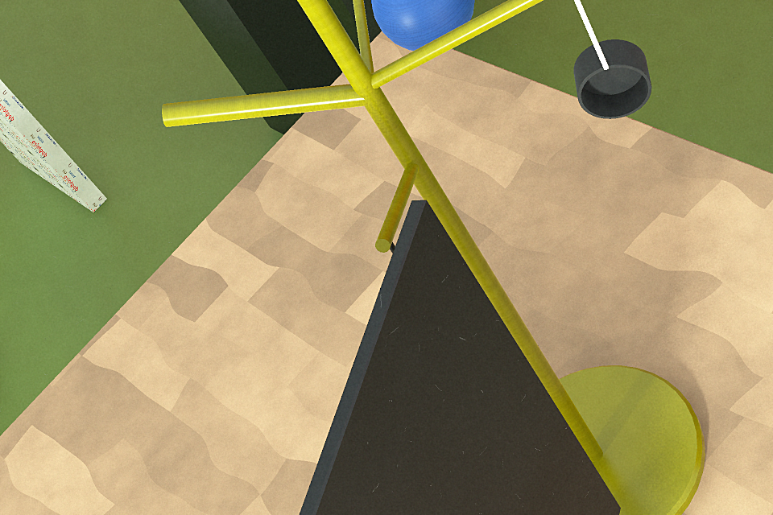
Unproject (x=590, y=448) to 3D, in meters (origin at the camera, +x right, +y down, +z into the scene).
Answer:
(0.147, 0.138, 0.997)

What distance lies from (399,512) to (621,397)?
43.7cm

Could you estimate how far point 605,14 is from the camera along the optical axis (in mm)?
2518

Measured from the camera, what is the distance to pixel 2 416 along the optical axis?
8.351ft

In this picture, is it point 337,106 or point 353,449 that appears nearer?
point 353,449

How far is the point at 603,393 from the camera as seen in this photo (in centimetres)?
104.3

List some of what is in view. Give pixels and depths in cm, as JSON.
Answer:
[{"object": "cap", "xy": [613, 82], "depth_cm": 75.1}]

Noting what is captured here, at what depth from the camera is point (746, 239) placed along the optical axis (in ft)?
3.576

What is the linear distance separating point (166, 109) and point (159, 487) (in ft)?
1.752

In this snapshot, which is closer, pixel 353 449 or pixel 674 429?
pixel 353 449

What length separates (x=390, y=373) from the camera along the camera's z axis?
625 mm

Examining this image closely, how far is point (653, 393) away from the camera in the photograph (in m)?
1.024

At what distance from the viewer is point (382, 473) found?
618mm

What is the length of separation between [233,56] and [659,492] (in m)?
1.688

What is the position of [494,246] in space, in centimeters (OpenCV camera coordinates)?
(9.4, -0.9, 119.6)

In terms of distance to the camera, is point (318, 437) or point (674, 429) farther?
point (318, 437)

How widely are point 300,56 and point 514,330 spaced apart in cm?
160.6

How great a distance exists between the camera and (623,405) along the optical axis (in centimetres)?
102.9
